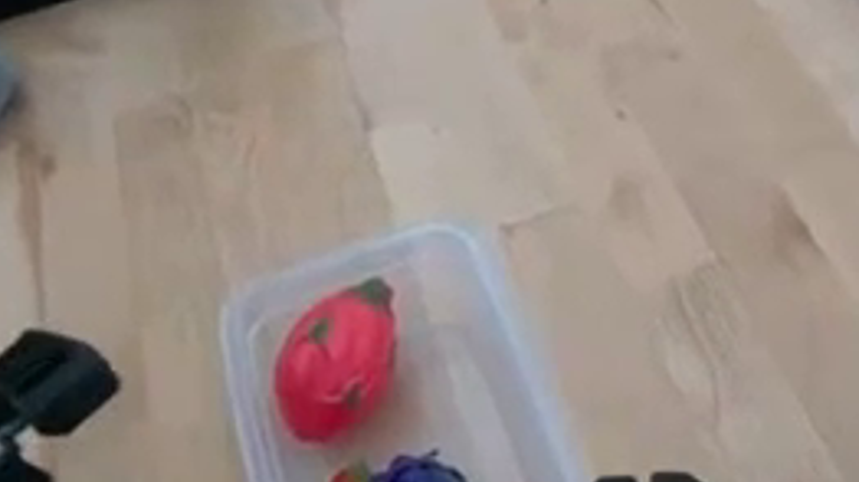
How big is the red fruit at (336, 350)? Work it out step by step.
Actual size ≈ 6.7 cm
Endpoints: (336, 290), (336, 441)
Size in the image = 441 − 290 = 151 px
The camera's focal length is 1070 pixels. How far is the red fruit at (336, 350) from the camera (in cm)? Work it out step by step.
Depth = focal length × actual size / size in the image = 1070 × 6.7 / 151 = 47.5 cm
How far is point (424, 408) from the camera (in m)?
0.485
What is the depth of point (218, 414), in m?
0.499
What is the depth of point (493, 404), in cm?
48.0
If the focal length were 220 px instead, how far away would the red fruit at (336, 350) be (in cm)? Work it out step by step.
Depth = focal length × actual size / size in the image = 220 × 6.7 / 151 = 9.8 cm
